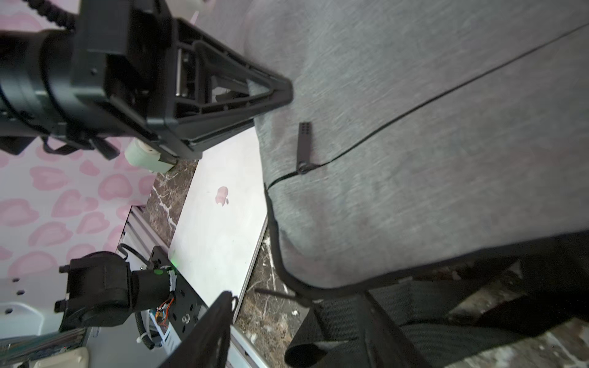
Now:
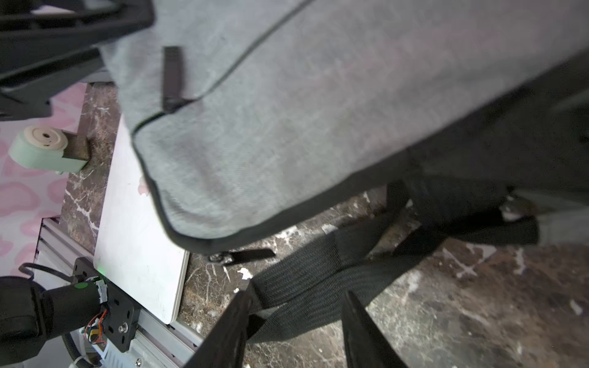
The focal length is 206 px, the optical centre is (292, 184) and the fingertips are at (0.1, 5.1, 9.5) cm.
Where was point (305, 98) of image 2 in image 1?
[428, 174]
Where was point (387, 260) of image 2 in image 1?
[474, 328]
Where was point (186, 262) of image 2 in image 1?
[250, 272]
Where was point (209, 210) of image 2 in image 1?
[318, 258]
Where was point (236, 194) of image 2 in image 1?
[343, 249]
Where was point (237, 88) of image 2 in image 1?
[358, 160]
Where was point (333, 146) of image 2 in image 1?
[458, 216]
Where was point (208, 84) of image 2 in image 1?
[332, 154]
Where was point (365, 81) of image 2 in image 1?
[497, 166]
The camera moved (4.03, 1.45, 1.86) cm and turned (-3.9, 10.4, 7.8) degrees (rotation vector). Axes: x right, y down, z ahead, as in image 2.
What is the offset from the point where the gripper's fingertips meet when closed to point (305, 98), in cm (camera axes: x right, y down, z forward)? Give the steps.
Match in image 1: (428, 174)
Lens distortion: small
Corrected for the turn = (428, 174) rotated by (3.9, -10.4, -7.8) degrees = (377, 147)
Disparity in x = 377 - 305 = 72 px
Pixels from centre = 377 - 292 = 85 px
Depth = (focal length * move right - pixels from centre * move ahead) / disparity = (206 * 4.03 - 85 * 1.86) / 72 = (830.18 - 158.1) / 72 = 672.08 / 72 = 9.3 cm
Right of the camera ≈ 0.6 cm
Down from the camera ≈ -3.6 cm
Offset = (right, down, depth) - fingertips = (0.6, -3.6, 9.3) - (0.1, 5.1, 9.5) = (0.5, -8.7, -0.2) cm
Would closing now pinch that exact spot? no
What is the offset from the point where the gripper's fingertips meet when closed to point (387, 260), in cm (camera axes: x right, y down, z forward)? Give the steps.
Match in image 1: (474, 328)
Lens distortion: small
Corrected for the turn = (474, 328) rotated by (3.9, -10.4, -7.8) degrees = (424, 272)
Disparity in x = 424 - 387 = 37 px
Pixels from centre = 424 - 292 = 132 px
Depth = (focal length * move right - pixels from centre * move ahead) / disparity = (206 * 4.03 - 132 * 1.86) / 37 = (830.18 - 245.52) / 37 = 584.66 / 37 = 15.8 cm
Right of the camera ≈ 7.3 cm
Down from the camera ≈ 5.4 cm
Offset = (right, down, depth) - fingertips = (7.3, 5.4, 15.8) - (0.1, 5.1, 9.5) = (7.2, 0.3, 6.3) cm
Would closing now pinch that exact spot? no
